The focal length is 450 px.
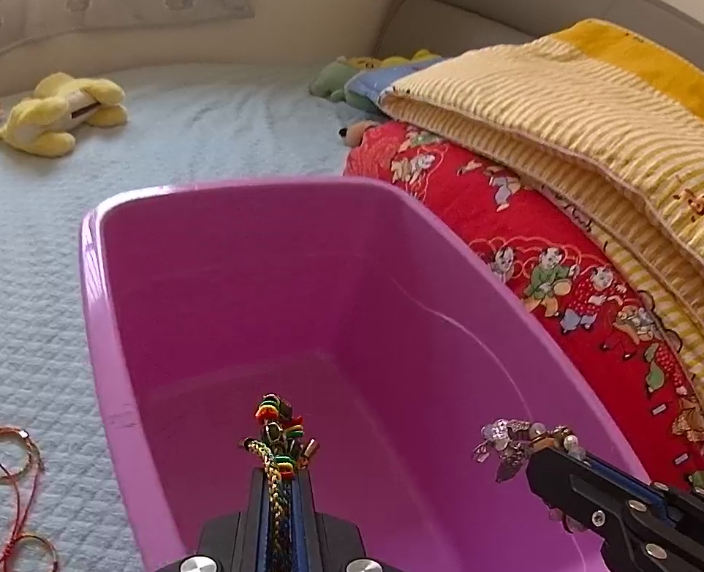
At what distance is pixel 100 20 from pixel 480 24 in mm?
1033

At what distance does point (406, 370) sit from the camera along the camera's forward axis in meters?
0.380

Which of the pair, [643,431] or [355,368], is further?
[355,368]

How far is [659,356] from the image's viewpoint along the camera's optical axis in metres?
0.279

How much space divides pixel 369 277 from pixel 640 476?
27.2cm

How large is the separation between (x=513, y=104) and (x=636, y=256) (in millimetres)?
186

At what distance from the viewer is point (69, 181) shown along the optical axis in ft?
1.933

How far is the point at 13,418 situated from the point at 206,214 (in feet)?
0.815

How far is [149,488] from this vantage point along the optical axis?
0.133 m

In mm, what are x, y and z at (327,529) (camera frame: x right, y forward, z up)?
(-4, 87, -52)

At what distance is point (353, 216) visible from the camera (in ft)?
1.214

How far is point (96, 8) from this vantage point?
0.895 metres

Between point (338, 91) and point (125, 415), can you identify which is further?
point (338, 91)

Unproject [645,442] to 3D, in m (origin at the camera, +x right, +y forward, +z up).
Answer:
(0.217, 0.260, -0.098)

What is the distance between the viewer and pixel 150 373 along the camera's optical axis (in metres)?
0.342

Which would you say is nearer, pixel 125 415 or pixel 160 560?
pixel 160 560

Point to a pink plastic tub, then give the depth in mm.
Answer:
(134, 334), 305 mm

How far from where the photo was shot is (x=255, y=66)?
1232 mm
